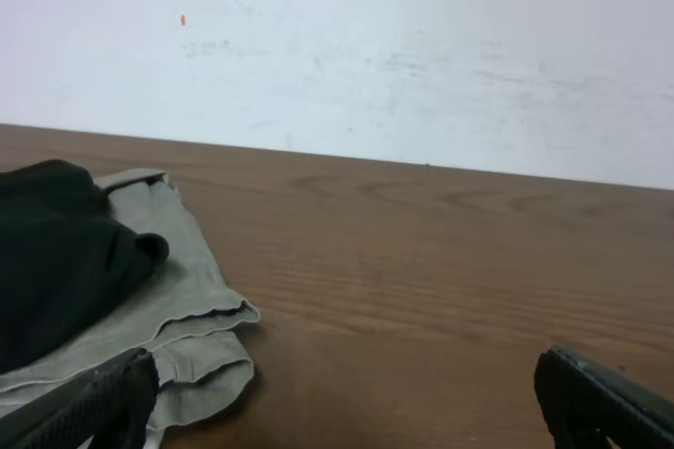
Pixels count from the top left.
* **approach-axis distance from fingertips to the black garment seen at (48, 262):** 111 mm
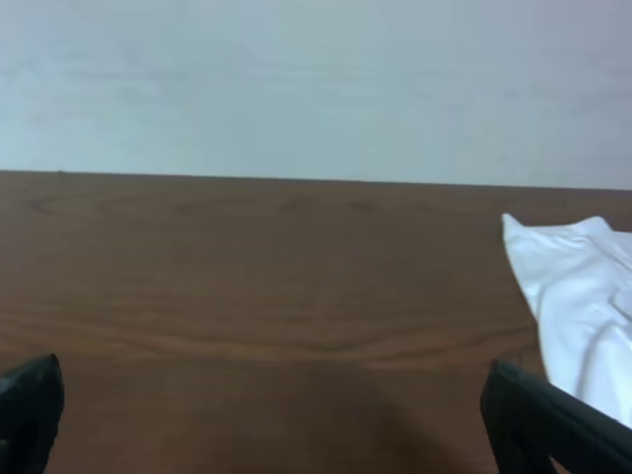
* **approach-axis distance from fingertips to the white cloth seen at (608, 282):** 269 mm
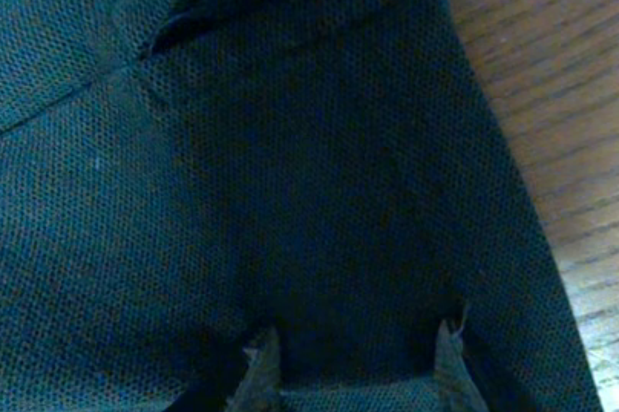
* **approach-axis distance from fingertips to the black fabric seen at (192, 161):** 7 mm
